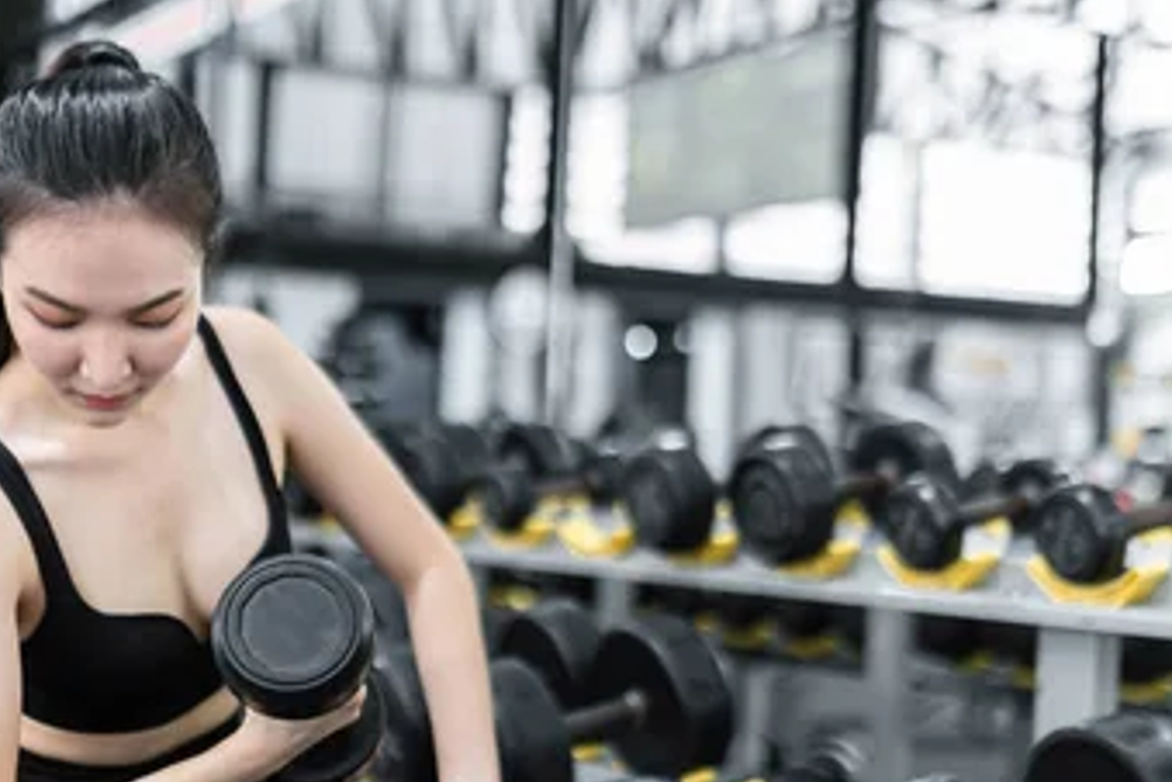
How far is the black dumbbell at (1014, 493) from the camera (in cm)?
219.1
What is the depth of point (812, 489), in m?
2.404
